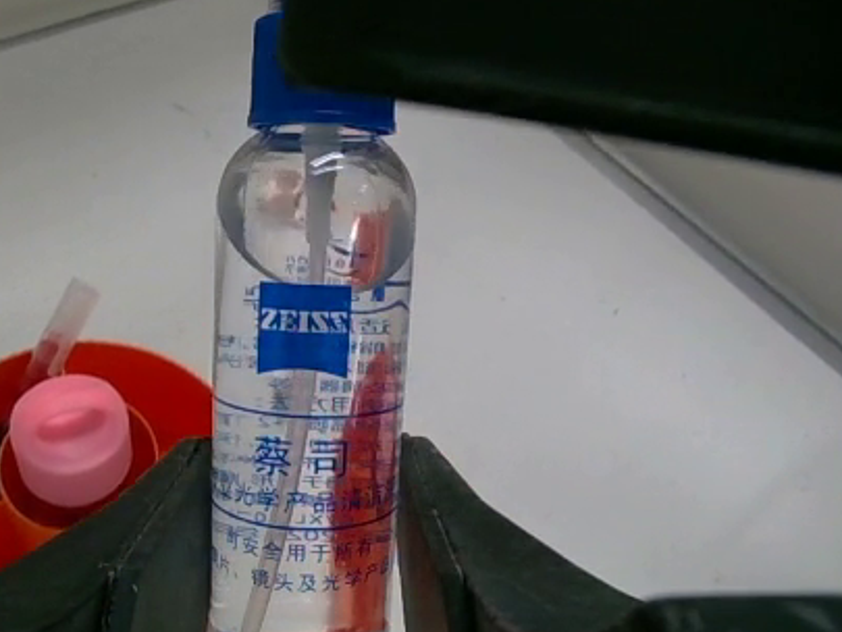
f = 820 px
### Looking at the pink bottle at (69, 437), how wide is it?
41 mm.

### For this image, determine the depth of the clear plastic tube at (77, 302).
497 mm.

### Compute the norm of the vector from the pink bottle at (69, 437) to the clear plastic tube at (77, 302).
231 mm.

